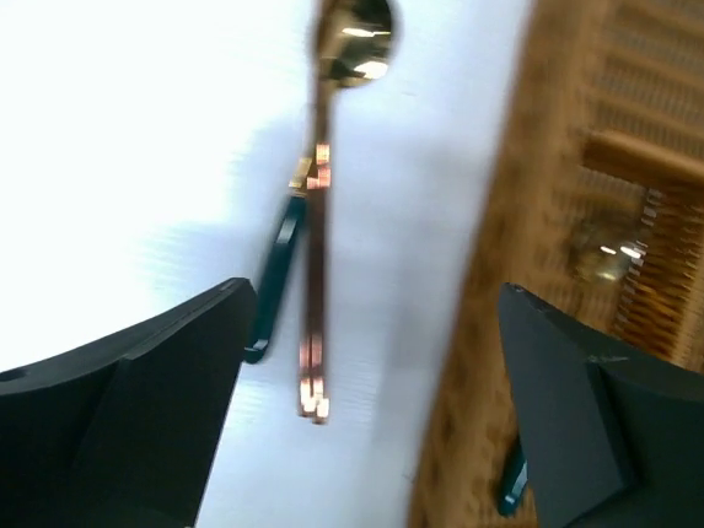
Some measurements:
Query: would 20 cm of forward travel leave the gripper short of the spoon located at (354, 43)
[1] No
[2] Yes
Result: 1
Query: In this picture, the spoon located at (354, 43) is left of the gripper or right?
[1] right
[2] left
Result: 2
